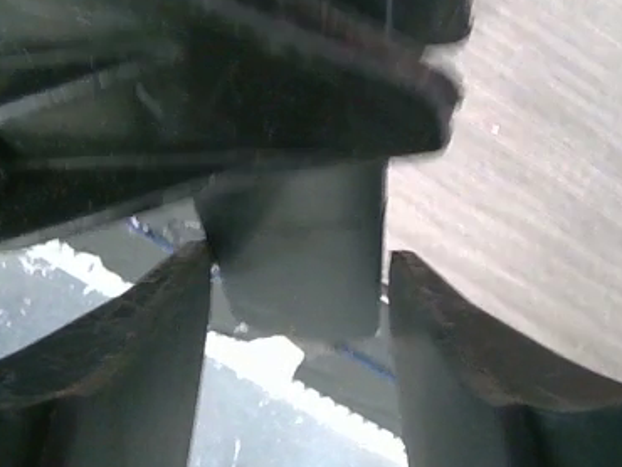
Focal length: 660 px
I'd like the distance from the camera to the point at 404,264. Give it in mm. Roughly 131 millimeters.
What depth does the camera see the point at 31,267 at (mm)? 414 millimeters, roughly.
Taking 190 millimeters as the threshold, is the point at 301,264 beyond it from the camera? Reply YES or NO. NO
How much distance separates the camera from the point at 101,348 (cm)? 8.6 centimeters from the camera.
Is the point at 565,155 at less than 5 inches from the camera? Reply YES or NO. NO
